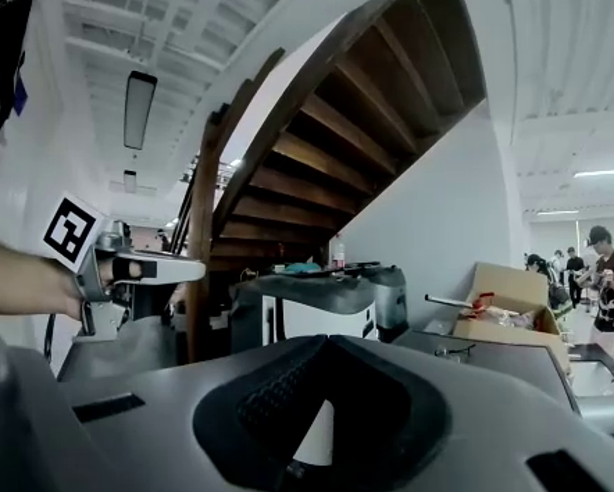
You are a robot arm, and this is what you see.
Prompt: camera to the cardboard box at [507, 291] distance pls
Response: about 109.8cm

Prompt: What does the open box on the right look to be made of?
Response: It looks like cardboard.

Prompt: camera to the surface at [277, 41] distance pls
Response: about 87.1cm

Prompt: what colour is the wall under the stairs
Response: It's white, maybe slightly bluish in this light.

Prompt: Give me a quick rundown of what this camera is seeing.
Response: It's a wide-angle view from a gripper inside a white-walled indoor space, with a staircase rising overhead and cluttered surfaces below it. An arm on the left is holding a device with a square black-and-white marker, and an open box sits on the right. A few people are in the background at the far right.

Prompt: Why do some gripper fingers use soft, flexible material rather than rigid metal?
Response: Soft fingers conform to an object's shape, which spreads the grip force and lowers the risk of damaging it.

Prompt: What's the distance from my viewpoint to the wooden staircase at [347, 106]?
Response: about 111.0cm

